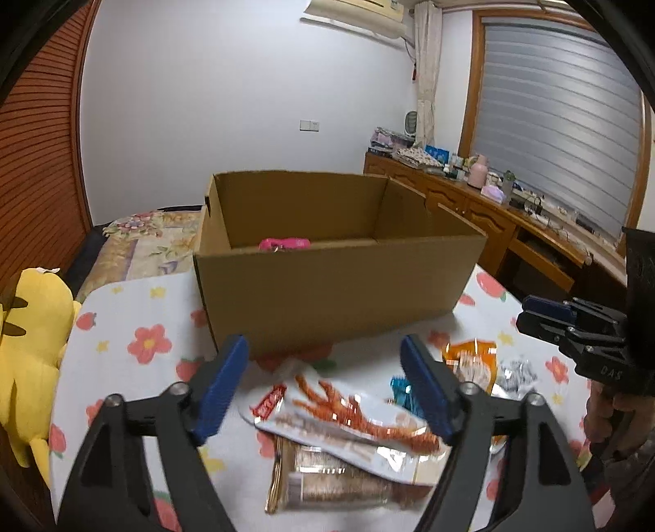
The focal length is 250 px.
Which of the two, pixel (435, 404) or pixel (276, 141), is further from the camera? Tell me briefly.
The more distant is pixel (276, 141).

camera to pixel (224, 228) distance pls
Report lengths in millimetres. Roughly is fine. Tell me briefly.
I'd say 351 mm.

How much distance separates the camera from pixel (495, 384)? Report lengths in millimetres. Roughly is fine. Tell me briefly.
It's about 206 mm away.

